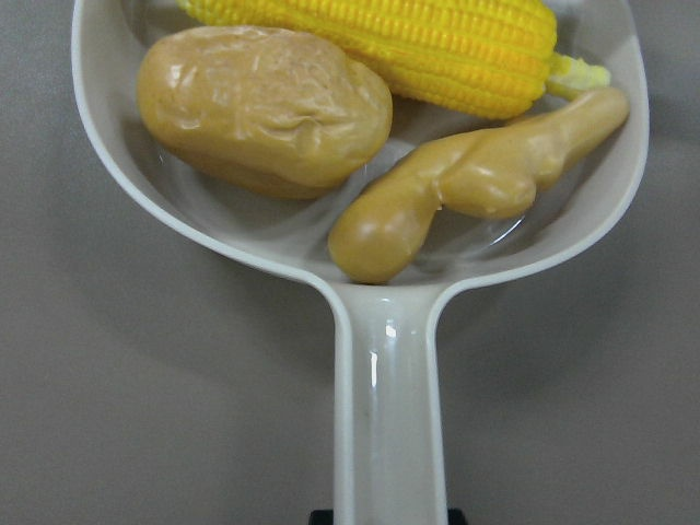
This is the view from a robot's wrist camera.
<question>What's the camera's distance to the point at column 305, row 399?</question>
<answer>The point at column 305, row 399 sits about 21.0 cm away.</answer>
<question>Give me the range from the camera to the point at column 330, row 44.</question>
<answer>18.5 cm from the camera.</answer>
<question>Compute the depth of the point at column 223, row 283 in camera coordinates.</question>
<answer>Approximately 21.4 cm.</answer>
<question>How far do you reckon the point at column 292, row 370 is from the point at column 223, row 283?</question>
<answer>Roughly 4.6 cm in a straight line.</answer>
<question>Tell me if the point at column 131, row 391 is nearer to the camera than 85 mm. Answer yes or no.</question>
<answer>no</answer>
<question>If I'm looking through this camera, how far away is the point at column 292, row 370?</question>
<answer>21.1 cm, roughly.</answer>
